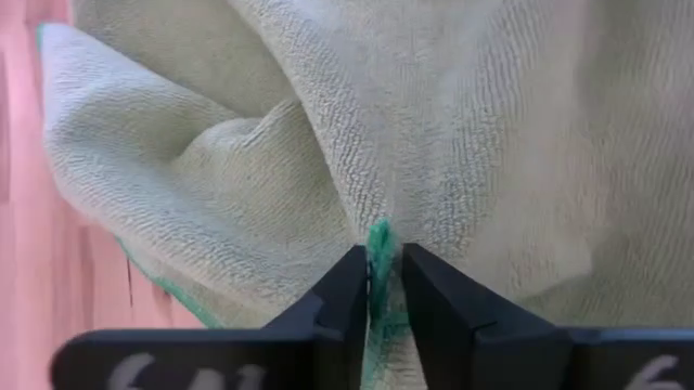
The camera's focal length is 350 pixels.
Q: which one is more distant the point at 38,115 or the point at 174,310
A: point at 38,115
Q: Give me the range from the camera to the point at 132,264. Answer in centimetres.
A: 19.4
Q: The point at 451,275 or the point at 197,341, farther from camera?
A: point at 451,275
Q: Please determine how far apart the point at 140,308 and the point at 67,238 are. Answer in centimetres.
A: 6.4
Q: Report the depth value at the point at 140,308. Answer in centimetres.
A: 18.9
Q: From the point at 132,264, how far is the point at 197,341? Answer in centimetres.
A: 19.2
